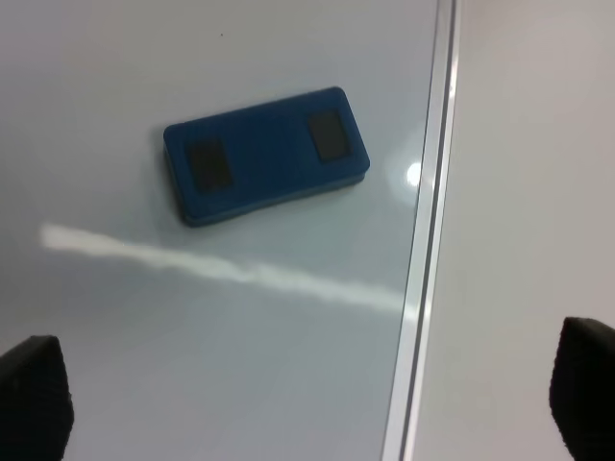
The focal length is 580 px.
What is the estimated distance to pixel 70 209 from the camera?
1.090ft

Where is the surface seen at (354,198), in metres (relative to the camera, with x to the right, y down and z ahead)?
(0.027, -0.020, 0.358)

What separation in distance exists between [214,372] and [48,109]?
0.608 ft

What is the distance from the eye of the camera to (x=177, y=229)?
1.101ft

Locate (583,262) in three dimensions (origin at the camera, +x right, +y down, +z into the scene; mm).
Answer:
(173, 20, 373)

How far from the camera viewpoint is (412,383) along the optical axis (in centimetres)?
32.5

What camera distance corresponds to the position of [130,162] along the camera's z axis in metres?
0.35

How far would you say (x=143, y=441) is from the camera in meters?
0.29

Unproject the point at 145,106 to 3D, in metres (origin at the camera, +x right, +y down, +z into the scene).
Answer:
(-0.101, -0.078, 0.364)

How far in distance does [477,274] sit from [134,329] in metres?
0.20

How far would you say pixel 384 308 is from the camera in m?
0.34

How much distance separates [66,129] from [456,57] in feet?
0.85

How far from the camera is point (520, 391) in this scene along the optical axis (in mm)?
336

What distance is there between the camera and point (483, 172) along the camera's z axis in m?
0.38

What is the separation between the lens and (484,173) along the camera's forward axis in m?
0.38

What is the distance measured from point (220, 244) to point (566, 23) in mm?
309

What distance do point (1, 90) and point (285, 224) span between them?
0.19 m

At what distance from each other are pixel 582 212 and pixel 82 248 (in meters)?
0.31
